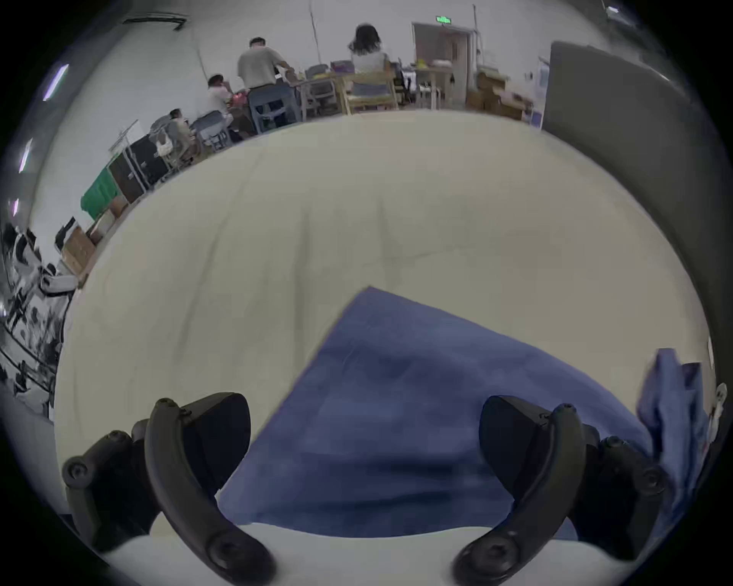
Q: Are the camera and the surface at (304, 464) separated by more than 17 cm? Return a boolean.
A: false
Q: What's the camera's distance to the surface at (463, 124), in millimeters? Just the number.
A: 445
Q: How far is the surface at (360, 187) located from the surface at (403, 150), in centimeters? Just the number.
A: 15.4
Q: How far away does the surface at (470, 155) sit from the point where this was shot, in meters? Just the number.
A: 0.297
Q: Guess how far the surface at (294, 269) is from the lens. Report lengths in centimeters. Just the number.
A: 17.8
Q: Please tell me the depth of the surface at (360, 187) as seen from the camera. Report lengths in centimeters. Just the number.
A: 24.6
